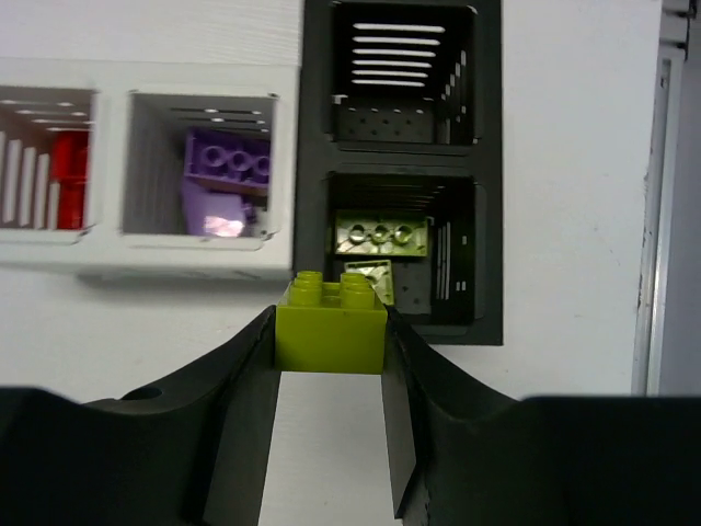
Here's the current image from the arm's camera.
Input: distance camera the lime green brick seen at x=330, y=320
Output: The camera is 12.3 cm from the lime green brick seen at x=330, y=320.
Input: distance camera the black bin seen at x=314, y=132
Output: The camera is 21.9 cm from the black bin seen at x=314, y=132.
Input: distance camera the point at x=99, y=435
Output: The camera is 4.4 cm from the point at x=99, y=435.
